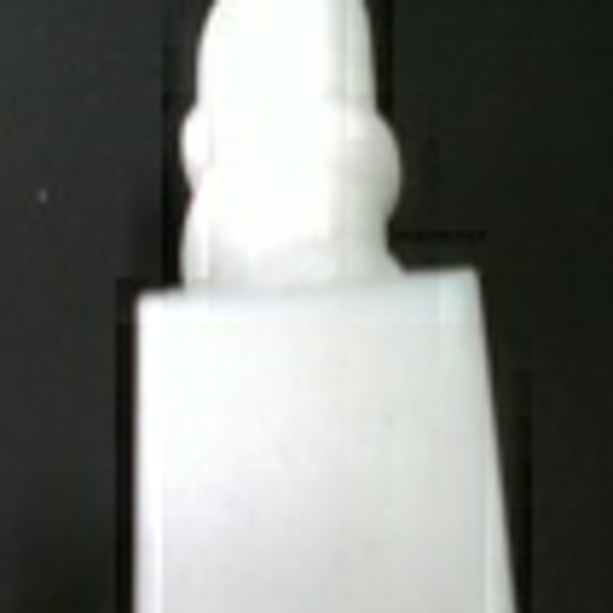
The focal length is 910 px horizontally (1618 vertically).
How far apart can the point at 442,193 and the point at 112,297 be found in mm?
43

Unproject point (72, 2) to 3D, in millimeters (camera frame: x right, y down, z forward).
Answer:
(-32, -24, 124)

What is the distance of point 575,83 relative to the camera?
0.126m

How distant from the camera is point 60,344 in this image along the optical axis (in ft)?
0.363

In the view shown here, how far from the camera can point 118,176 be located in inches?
4.63

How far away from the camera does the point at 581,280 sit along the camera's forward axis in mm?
118

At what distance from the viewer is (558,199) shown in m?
0.121

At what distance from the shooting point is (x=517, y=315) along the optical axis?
11.6 centimetres

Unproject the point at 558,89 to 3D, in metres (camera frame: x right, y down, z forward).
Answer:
(0.034, -0.017, 0.126)

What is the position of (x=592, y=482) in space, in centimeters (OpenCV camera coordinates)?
(3.4, 1.2, 11.1)

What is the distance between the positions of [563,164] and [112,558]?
6.5 centimetres

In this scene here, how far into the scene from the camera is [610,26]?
12.9cm

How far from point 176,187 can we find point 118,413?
19 mm

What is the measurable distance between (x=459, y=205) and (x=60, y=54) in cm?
5.5

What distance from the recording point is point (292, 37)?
0.086 m

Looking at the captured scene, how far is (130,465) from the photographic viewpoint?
4.22 inches

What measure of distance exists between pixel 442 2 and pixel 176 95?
0.038 m
